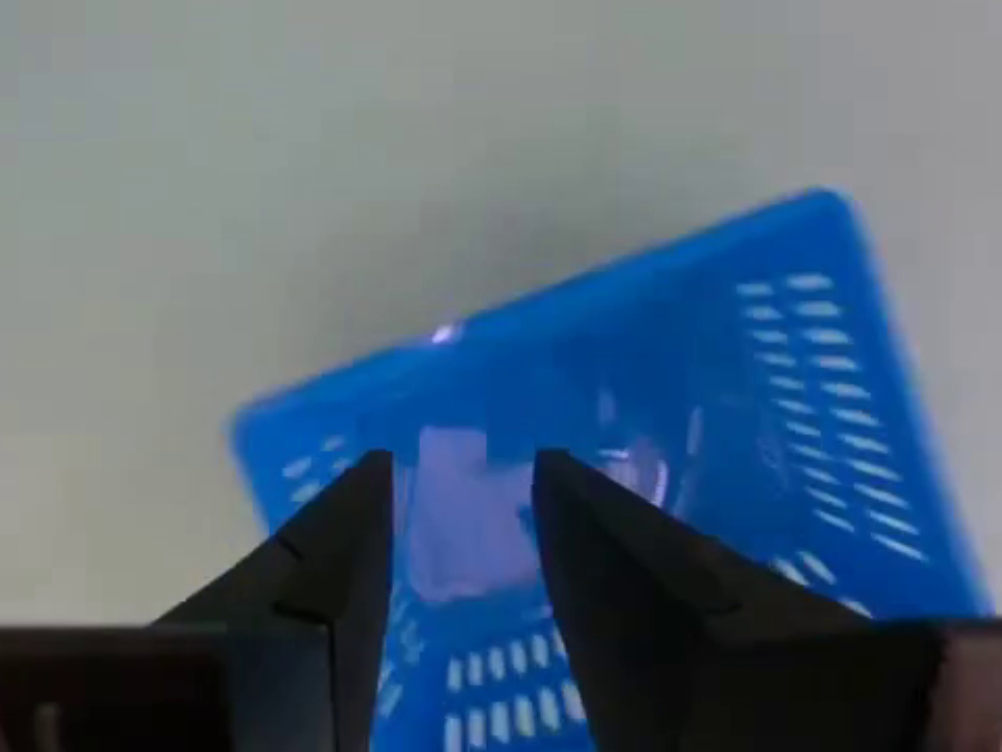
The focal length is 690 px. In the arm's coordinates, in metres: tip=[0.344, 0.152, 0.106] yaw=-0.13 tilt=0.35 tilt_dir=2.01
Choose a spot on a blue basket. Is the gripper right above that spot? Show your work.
Blue basket: pixel (700, 364)
Where the gripper would land: (521, 412)
Gap right in the image ~ 0.053 m
Gap up in the image ~ 0.015 m
Image right, in the arm's axes = (cos(yaw), sin(yaw)) = (cos(-0.13), sin(-0.13)) = (0.992, -0.130)
Image up, in the arm's axes = (-sin(yaw), cos(yaw)) = (0.130, 0.992)
Move = gap right * image right + gap up * image up = 0.053 * (0.992, -0.130) + 0.015 * (0.130, 0.992) = (0.055, 0.008) m
Target = tip + move = (0.344, 0.152) + (0.055, 0.008) = (0.399, 0.160) m
Distance to move = sqrt(0.055**2 + 0.008**2) = 0.056 m
Lined up (within 0.02 m)? 0.056 >= 0.02, so no
